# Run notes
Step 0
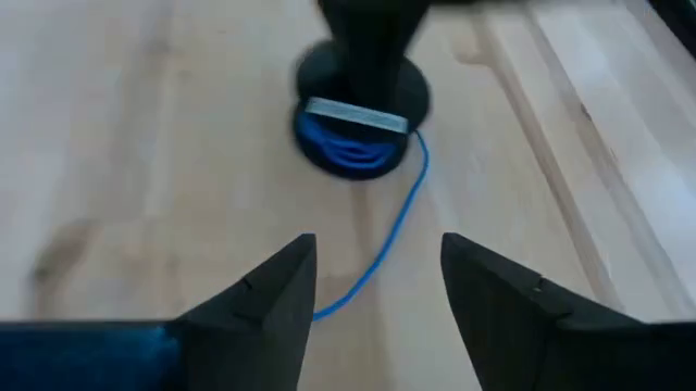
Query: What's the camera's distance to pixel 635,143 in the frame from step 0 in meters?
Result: Pixel 635,143 in the frame from step 0 sits about 0.235 m away.
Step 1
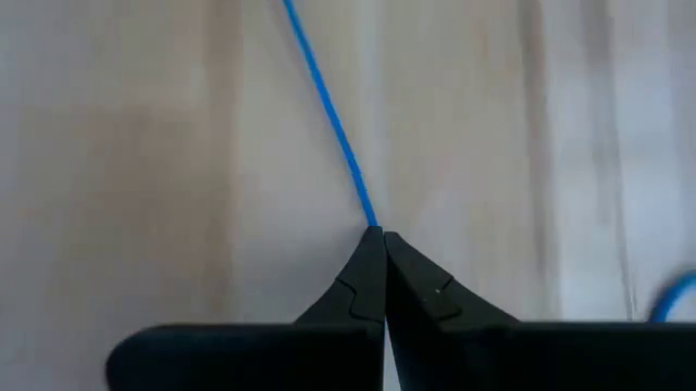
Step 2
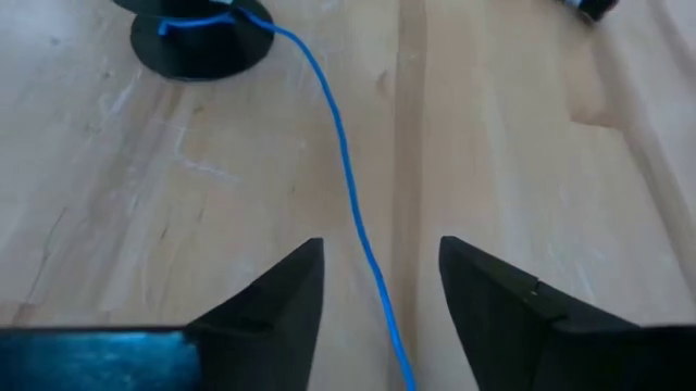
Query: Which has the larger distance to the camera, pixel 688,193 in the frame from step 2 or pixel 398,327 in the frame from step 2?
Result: Pixel 688,193 in the frame from step 2 is further away.
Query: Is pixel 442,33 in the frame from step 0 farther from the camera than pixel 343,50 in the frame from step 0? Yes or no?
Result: Yes
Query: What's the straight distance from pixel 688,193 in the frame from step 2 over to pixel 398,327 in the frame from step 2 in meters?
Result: Around 0.143 m.
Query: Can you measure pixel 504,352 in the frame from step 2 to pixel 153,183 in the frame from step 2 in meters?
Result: Around 0.121 m, point to point.
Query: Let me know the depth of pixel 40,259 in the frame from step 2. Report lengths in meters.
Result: I'd estimate 0.110 m.
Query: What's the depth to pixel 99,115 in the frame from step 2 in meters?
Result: 0.135 m.
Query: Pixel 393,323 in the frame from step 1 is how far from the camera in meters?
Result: It's roughly 0.086 m from the lens.
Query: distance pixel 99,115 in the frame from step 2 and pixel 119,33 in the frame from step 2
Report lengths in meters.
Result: Straight line: 0.044 m.
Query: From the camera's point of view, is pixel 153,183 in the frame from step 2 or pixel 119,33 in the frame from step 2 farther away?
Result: I'd go with pixel 119,33 in the frame from step 2.
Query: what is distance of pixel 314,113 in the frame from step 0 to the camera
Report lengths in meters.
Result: The camera is 0.163 m from pixel 314,113 in the frame from step 0.
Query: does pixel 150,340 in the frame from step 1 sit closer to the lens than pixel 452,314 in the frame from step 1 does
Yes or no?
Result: Yes
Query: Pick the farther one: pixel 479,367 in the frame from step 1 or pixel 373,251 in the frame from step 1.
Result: Pixel 373,251 in the frame from step 1 is further.
